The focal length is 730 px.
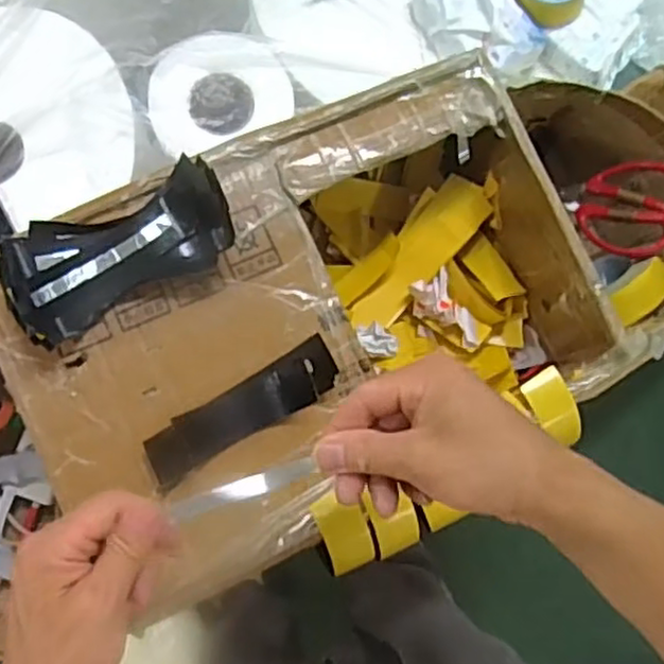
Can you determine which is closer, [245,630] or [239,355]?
[239,355]

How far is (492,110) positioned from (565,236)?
12.2cm

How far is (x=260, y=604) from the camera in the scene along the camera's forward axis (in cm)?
127.4

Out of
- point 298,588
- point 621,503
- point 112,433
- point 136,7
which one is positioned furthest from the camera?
point 298,588

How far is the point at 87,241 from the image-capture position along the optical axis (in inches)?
21.56

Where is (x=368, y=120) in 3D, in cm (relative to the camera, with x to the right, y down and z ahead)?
(3.0, -17.6, 60.0)

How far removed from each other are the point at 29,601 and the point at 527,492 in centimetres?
26.6

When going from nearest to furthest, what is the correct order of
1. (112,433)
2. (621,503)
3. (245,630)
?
(621,503)
(112,433)
(245,630)

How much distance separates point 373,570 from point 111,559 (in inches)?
24.94

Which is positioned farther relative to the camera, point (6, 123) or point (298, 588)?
point (298, 588)

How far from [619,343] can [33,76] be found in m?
0.763

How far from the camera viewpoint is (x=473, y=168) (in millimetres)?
687

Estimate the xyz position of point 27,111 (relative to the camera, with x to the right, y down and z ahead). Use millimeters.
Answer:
(-388, -280, 907)

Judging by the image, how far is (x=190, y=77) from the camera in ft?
3.033

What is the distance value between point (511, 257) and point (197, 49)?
519 millimetres

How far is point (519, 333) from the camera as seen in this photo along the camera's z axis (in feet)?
2.410

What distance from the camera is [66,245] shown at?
21.23 inches

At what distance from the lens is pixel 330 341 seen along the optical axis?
58.0 centimetres

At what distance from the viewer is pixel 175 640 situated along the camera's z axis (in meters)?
1.180

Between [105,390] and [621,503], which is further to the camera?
[105,390]

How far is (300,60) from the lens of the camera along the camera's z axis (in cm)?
96.0

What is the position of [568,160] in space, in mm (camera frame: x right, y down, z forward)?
(263, -191, 812)

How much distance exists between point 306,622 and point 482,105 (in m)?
0.901
